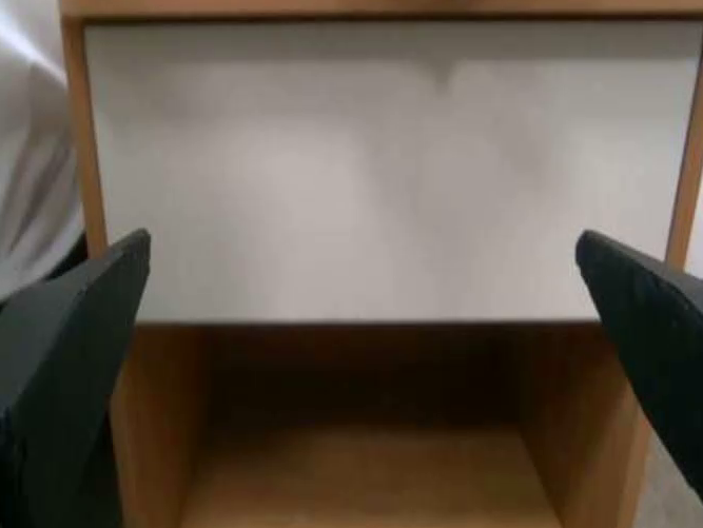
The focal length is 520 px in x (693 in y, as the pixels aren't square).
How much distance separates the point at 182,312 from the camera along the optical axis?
32.8 centimetres

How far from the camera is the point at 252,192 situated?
0.984 feet

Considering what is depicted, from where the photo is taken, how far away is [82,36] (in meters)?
0.266

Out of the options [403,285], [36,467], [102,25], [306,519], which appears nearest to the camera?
[36,467]

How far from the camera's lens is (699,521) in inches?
24.98

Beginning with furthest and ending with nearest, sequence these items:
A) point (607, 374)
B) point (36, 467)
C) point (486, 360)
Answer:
point (486, 360) → point (607, 374) → point (36, 467)

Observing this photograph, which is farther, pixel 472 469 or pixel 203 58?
pixel 472 469

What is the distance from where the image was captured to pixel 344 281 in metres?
0.322

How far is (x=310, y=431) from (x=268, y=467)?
0.210 ft

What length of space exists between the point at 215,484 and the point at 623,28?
0.475 m

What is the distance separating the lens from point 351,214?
1.006 feet

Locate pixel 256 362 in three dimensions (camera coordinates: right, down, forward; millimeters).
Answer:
(-127, 98, 685)

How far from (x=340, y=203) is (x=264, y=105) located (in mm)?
62

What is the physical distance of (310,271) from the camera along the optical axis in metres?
0.319

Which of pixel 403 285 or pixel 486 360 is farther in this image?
pixel 486 360

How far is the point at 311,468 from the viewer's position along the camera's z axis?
0.566 meters

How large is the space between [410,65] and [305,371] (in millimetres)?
461

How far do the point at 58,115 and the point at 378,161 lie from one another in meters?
0.270

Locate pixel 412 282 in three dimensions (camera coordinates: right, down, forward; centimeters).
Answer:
(3.7, 0.9, 32.4)

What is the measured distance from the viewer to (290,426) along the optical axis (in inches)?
24.12

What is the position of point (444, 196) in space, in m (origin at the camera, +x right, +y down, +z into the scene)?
(0.054, -0.030, 0.305)

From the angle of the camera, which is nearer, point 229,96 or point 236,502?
point 229,96

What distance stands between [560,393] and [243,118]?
36.8 centimetres
